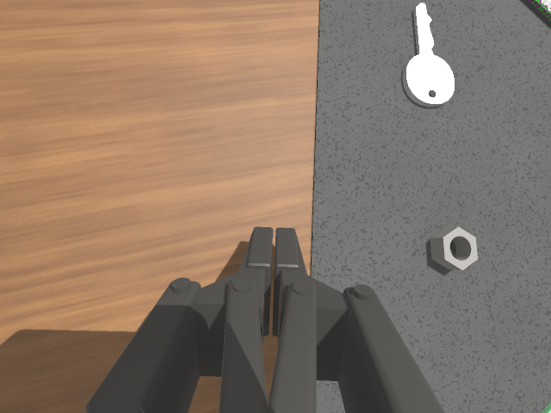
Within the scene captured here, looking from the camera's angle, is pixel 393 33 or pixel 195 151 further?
pixel 393 33

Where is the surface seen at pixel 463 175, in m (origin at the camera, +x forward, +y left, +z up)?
(0.146, -0.090, 0.015)

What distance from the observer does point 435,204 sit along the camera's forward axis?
0.14 metres

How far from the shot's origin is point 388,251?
133mm

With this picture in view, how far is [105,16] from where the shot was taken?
0.13 m

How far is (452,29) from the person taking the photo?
15.7 centimetres

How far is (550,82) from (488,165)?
2.60 inches

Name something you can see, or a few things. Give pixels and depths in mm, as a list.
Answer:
- pencil (542, 7): 166 mm
- key (427, 67): 147 mm
- nut (461, 246): 136 mm

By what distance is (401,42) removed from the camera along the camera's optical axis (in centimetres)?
15.0

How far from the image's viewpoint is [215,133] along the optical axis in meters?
0.13

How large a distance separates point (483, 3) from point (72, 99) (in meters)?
0.21

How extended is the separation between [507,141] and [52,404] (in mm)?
223

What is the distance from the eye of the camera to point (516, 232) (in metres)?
0.15

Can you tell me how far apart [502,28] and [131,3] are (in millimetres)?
186

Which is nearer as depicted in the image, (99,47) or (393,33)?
(99,47)

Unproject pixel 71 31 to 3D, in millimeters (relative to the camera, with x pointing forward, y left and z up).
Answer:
(123, 82, 71)

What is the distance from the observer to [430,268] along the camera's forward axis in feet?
0.45
